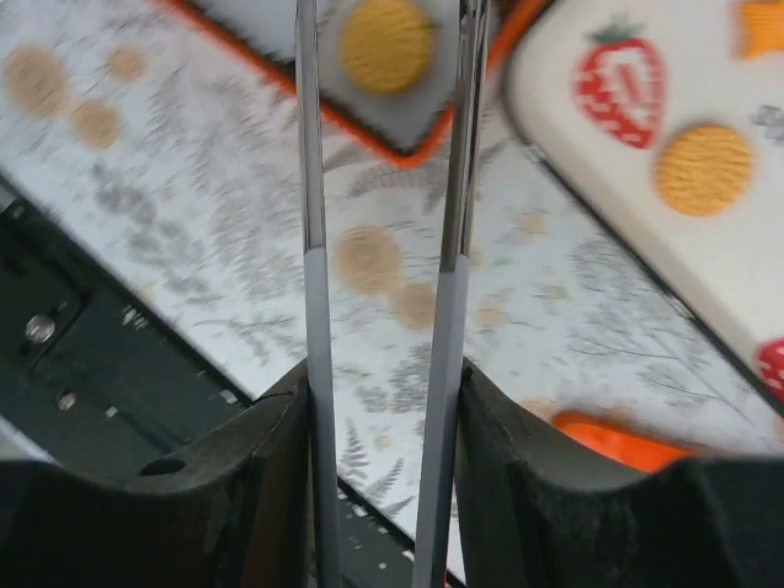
Query: Does hugging the left side of the frame give less or more clearance from the round cookie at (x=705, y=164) than hugging the right side?
Result: more
Query: To find the round cookie in a copy of this photo rotated 180 degrees, should you look on the right or left?
Result: left
